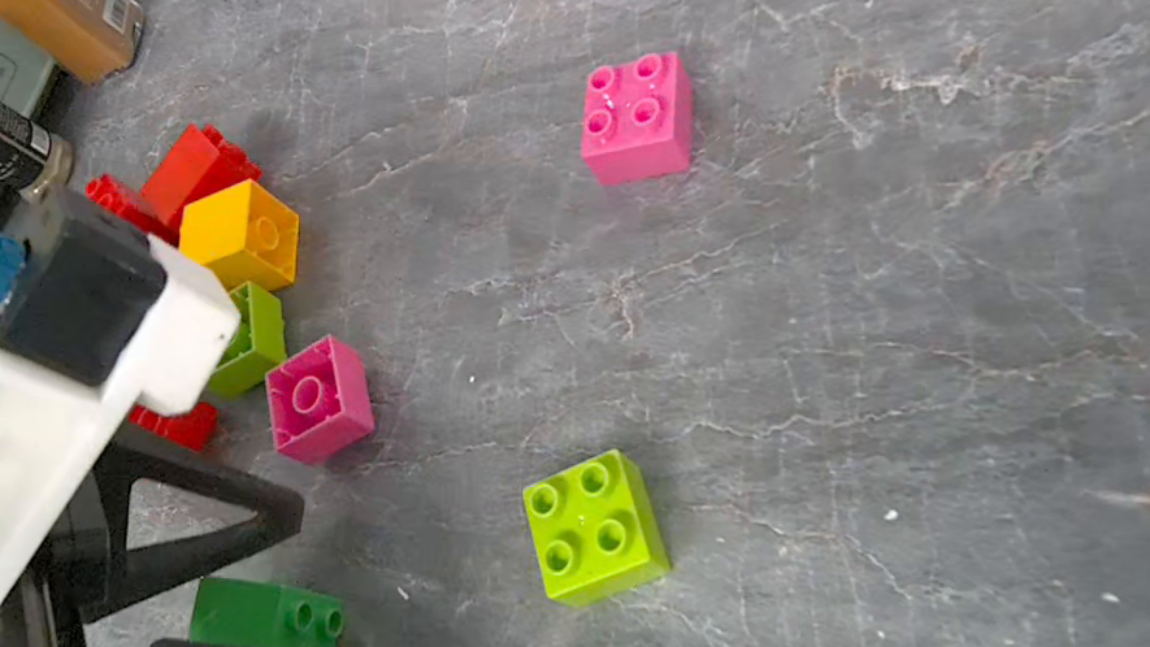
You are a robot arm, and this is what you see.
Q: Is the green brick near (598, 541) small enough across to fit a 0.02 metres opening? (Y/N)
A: N.
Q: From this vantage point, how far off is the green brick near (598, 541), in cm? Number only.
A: 23.9
